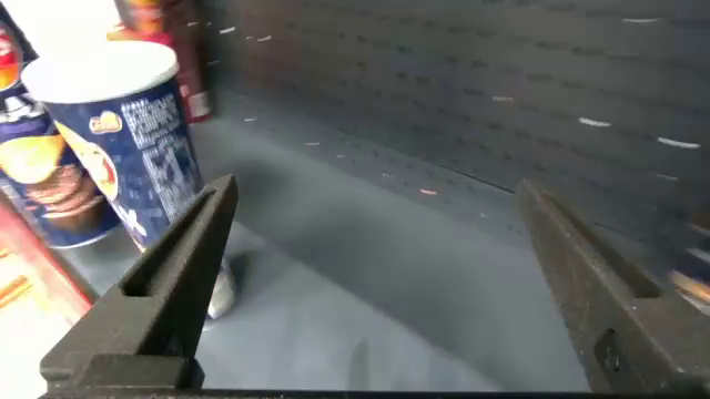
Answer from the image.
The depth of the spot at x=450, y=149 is 39.4 cm.
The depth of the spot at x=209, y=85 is 58.0 cm.
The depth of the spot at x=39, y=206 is 28.5 cm.
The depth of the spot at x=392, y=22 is 35.8 cm.
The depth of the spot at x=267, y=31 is 45.9 cm.
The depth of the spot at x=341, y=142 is 47.3 cm.
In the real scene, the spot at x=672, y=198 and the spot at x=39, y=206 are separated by 51.3 cm, point to point.
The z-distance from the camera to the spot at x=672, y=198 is 29.6 cm.
